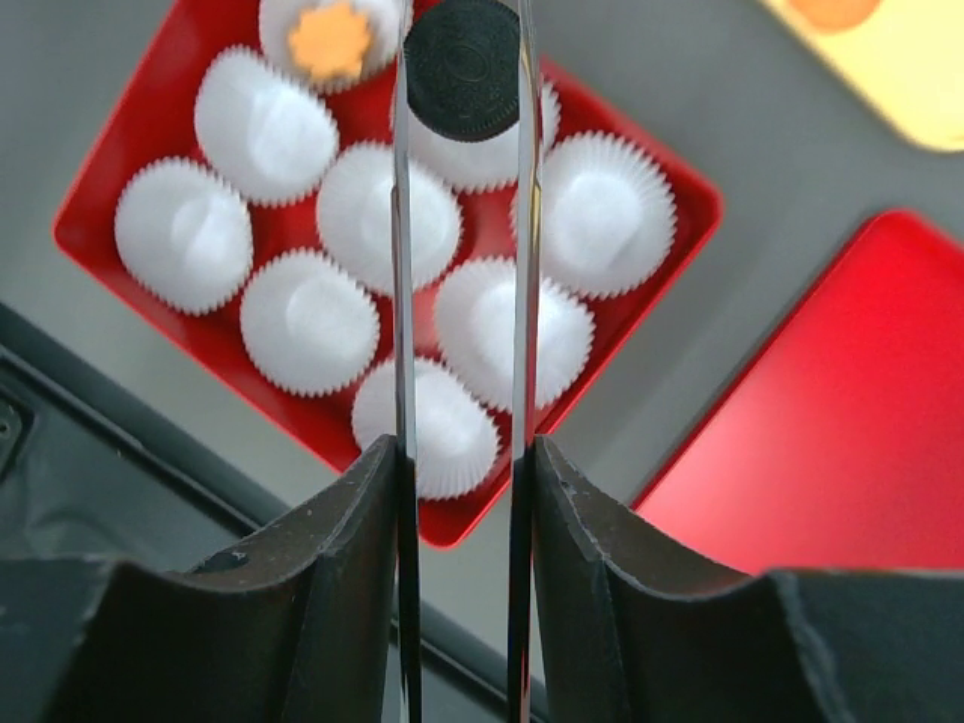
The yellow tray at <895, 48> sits 28 cm from the gripper's fingertips.
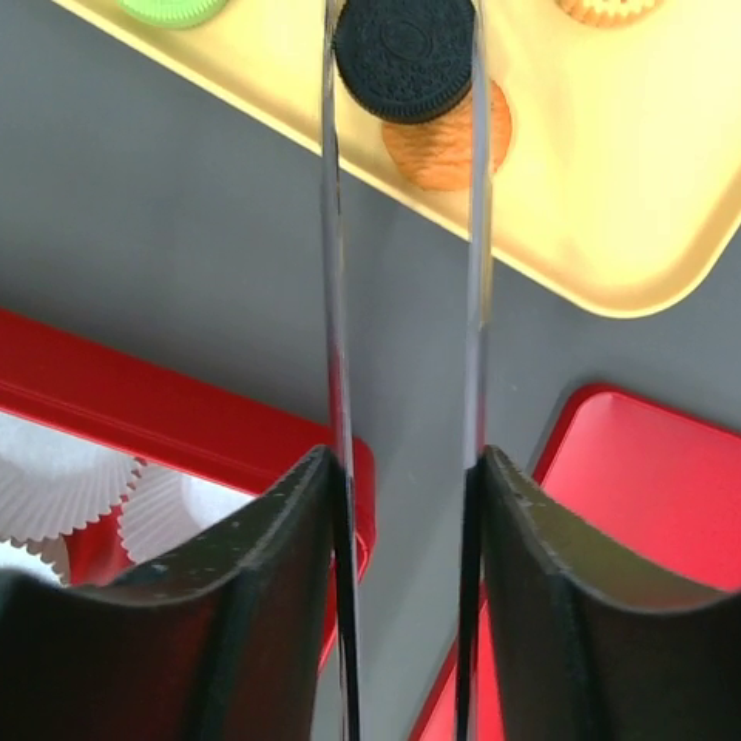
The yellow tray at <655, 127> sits 15 cm from the gripper's fingertips.
